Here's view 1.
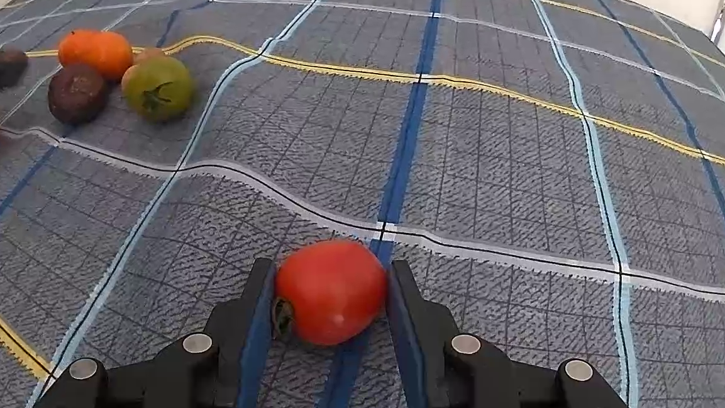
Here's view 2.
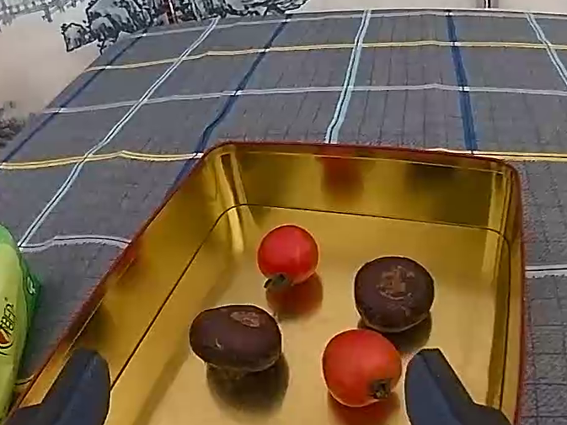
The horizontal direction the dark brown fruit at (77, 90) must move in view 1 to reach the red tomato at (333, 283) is right.
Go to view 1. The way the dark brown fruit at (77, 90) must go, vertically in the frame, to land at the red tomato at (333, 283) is down.
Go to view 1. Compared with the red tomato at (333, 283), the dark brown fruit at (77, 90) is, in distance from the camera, farther.
